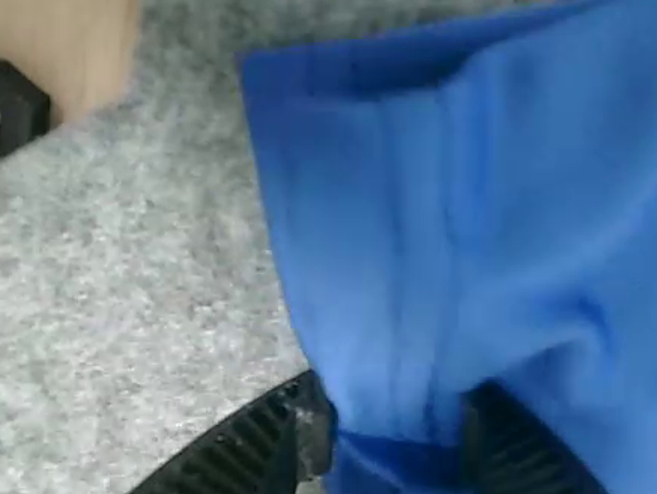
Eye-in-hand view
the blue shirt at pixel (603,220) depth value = 95 millimeters
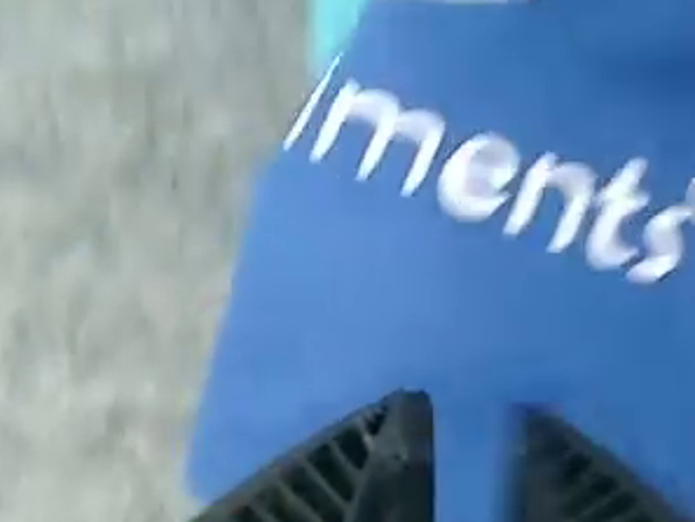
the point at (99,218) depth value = 281 millimeters
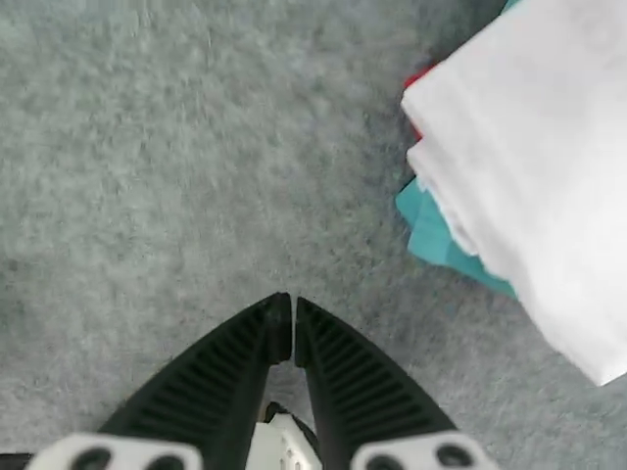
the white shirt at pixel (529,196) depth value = 169 millimeters
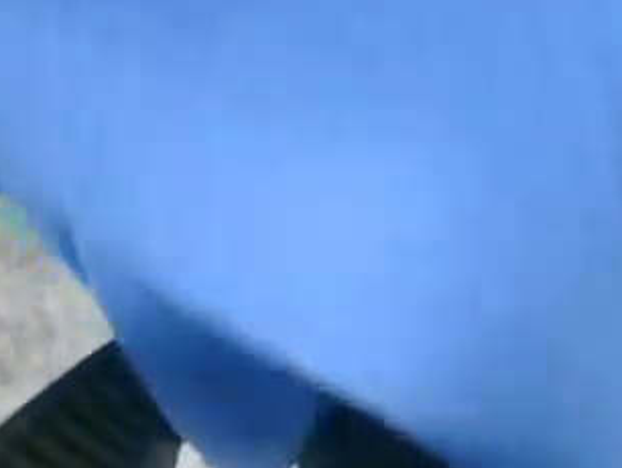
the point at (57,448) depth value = 100 millimeters
